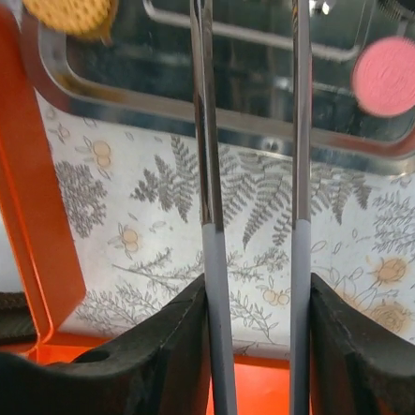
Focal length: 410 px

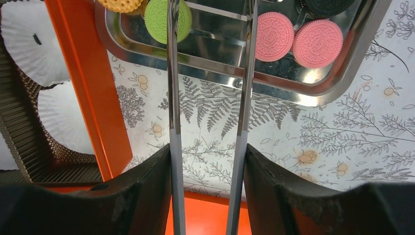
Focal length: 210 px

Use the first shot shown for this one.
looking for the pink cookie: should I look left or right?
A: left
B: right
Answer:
B
